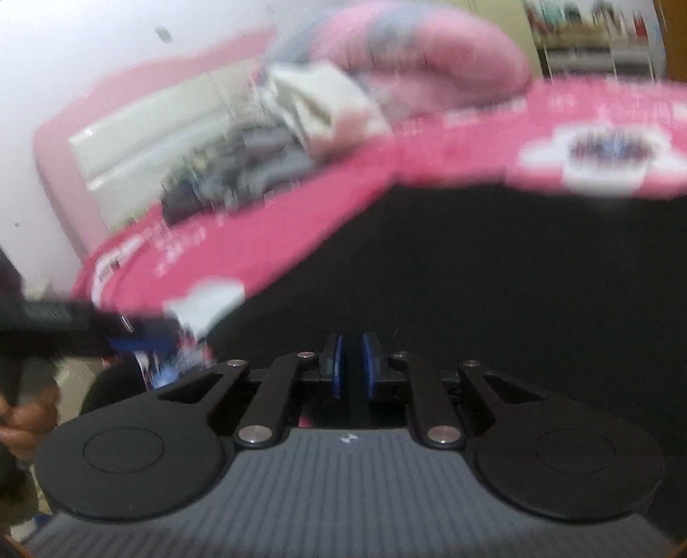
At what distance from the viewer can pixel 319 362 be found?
0.099 m

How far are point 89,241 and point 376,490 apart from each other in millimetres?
1152

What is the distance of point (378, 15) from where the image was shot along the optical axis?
655 millimetres

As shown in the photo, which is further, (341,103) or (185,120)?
(185,120)

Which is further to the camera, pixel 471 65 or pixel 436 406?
pixel 471 65

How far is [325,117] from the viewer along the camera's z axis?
1.819 feet

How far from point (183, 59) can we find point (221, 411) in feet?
4.709

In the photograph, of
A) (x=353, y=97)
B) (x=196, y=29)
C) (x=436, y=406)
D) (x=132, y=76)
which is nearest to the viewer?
(x=436, y=406)

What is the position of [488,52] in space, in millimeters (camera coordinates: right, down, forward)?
(303, -467, 538)

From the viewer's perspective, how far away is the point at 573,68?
1.344m

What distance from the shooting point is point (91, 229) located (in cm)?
80.2

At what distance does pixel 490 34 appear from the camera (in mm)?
593

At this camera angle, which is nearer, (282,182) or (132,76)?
(282,182)

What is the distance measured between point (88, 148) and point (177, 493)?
1.222 m

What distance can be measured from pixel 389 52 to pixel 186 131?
31.82 inches

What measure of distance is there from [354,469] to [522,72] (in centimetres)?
87.5

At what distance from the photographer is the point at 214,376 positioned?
0.254 feet

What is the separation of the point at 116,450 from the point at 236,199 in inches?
22.79

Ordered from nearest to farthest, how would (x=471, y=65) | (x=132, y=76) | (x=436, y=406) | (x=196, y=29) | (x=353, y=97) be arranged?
(x=436, y=406), (x=471, y=65), (x=353, y=97), (x=132, y=76), (x=196, y=29)

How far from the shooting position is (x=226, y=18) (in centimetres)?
108.5

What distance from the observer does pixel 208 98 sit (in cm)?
107.0

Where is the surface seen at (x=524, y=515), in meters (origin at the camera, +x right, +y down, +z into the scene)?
(0.027, 0.039, 0.033)

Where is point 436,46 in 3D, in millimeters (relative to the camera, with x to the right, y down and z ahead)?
(190, -483, 567)
